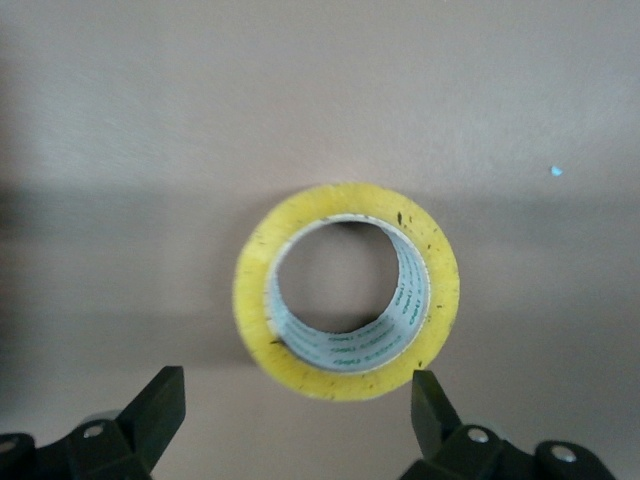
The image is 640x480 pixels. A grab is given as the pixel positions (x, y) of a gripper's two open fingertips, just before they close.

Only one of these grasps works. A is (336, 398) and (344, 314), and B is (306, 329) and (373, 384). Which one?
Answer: A

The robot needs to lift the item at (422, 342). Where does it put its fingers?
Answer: [[220, 292], [307, 293]]

